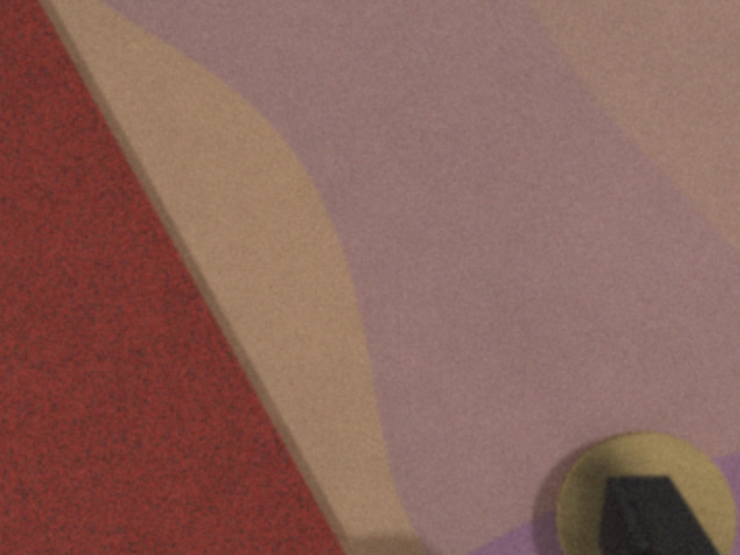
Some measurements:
is the coin @ (639,458) further away than 200 mm from cam
True or false?

false

I want the depth gap: how far behind point (444,5) is point (94,145)? (in mm) Just the number.

663

Pick the nearer of point (374,255) and point (42,59).

point (374,255)

What's the distance from my viewpoint to point (98,199)? (in mm) Just the number.

818

Tell me how far into the scene point (442,197) sits, measured from the camera. (in mm) Just the number.

155

Camera-to-point (19,34) range? (in mm) Just the number.

828

